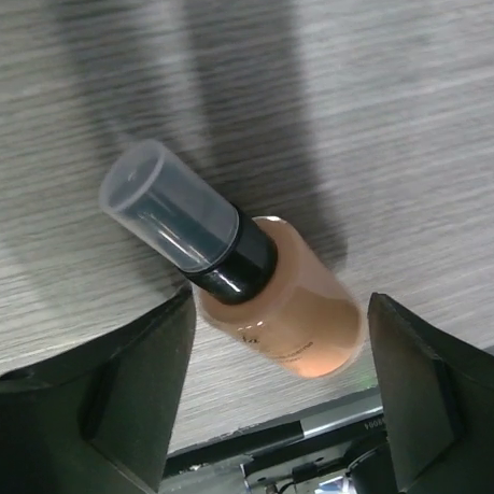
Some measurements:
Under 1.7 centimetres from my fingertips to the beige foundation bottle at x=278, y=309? nope
